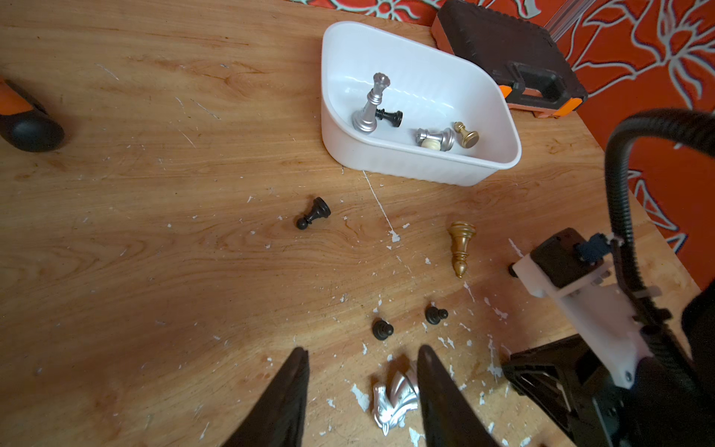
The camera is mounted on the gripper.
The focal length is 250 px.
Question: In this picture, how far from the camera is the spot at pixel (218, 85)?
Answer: 10.8 in

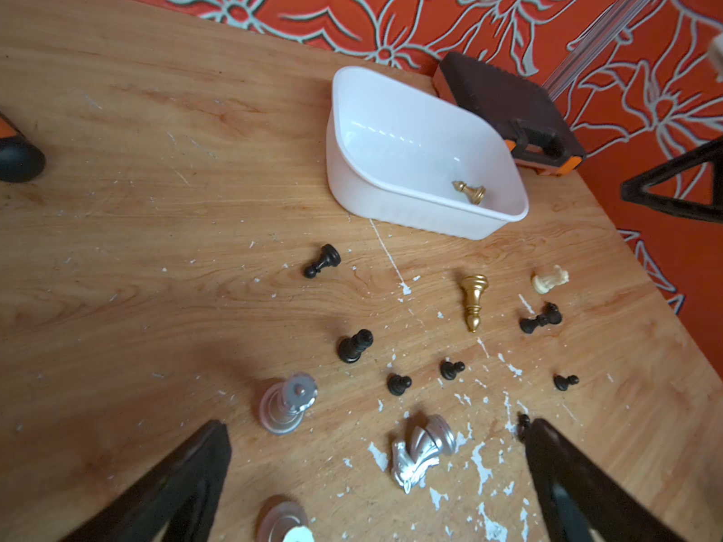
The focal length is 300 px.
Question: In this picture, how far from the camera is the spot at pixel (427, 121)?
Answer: 15.4 in

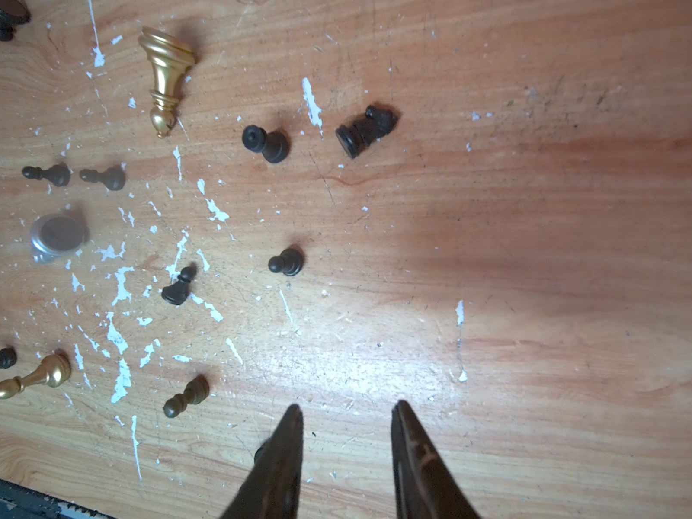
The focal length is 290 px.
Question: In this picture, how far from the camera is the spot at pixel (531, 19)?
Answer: 5.4 in

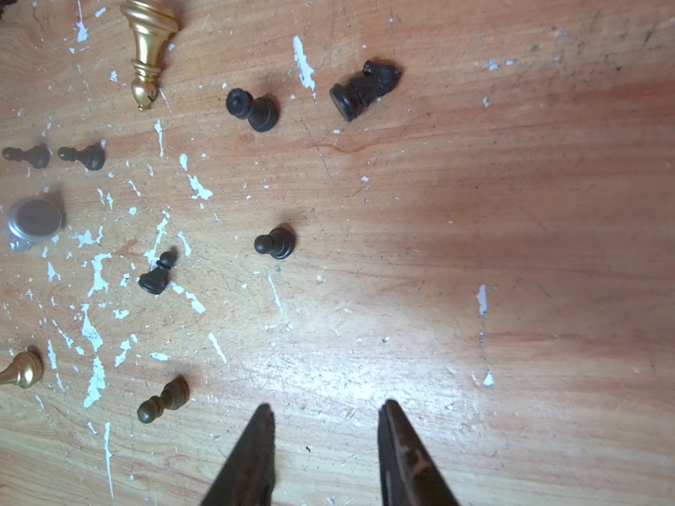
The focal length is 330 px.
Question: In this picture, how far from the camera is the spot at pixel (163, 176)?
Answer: 8.1 in

